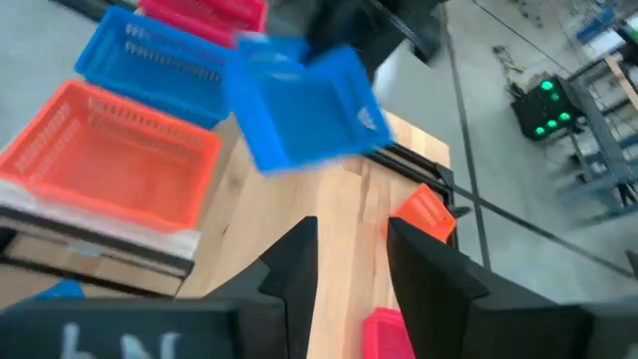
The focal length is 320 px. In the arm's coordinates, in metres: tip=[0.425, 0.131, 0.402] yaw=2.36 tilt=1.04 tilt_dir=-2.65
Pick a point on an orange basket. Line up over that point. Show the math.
Orange basket: pixel (105, 156)
Spot straight below the gripper: (185, 352)
Error right in the image ~ -0.138 m
Error up in the image ~ 0.159 m
Image right, in the arm's axes = (cos(yaw), sin(yaw)) = (cos(2.36), sin(2.36)) = (-0.710, 0.704)
Image up, in the arm's axes = (-sin(yaw), cos(yaw)) = (-0.704, -0.710)
Move = error right * image right + error up * image up = -0.138 * (-0.710, 0.704) + 0.159 * (-0.704, -0.710) = (-0.014, -0.210) m
Goal = tip + move = (0.425, 0.131) + (-0.014, -0.210) = (0.411, -0.079) m
Distance to move = sqrt((-0.014)**2 + (-0.210)**2) = 0.210 m
Lined up before the move (within 0.02 m)? 0.210 >= 0.02, so no
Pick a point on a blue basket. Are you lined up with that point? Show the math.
Blue basket: pixel (145, 60)
Spot straight below the gripper: (185, 352)
Error right in the image ~ -0.140 m
Error up in the image ~ 0.294 m
Image right, in the arm's axes = (cos(yaw), sin(yaw)) = (cos(2.36), sin(2.36)) = (-0.710, 0.704)
Image up, in the arm's axes = (-sin(yaw), cos(yaw)) = (-0.704, -0.710)
Move = error right * image right + error up * image up = -0.140 * (-0.710, 0.704) + 0.294 * (-0.704, -0.710) = (-0.108, -0.307) m
Goal = tip + move = (0.425, 0.131) + (-0.108, -0.307) = (0.317, -0.176) m
Distance to move = sqrt((-0.108)**2 + (-0.307)**2) = 0.325 m
Lined up (within 0.02 m)? 0.325 >= 0.02, so no
